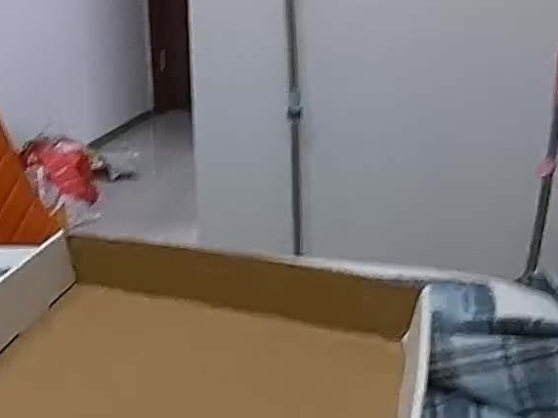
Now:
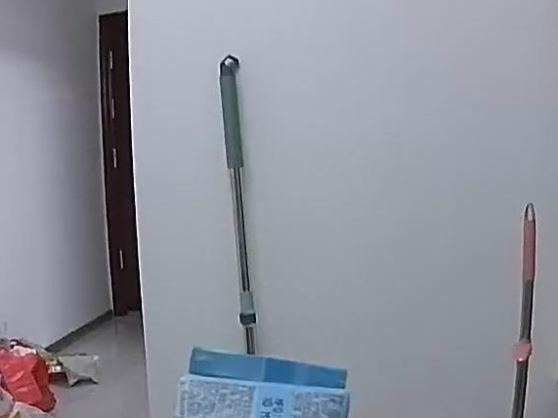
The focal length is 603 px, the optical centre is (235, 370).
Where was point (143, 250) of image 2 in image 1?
[195, 49]
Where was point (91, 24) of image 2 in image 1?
out of view
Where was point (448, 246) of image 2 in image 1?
[487, 66]
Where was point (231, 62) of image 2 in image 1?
out of view
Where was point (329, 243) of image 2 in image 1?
[374, 52]
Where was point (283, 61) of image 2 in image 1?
out of view
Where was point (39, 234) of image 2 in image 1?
[80, 37]
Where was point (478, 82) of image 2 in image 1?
out of view
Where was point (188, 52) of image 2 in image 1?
out of view
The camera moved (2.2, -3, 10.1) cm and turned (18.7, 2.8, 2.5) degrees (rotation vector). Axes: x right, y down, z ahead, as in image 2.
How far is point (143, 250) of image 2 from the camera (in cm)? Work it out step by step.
In image 1: (195, 49)
Lens distortion: too large to triangulate
Depth by eye ≈ 130.1 cm
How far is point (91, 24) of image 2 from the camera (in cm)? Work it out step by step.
In image 1: out of view, so can't triangulate
Depth by eye ≈ 356.8 cm
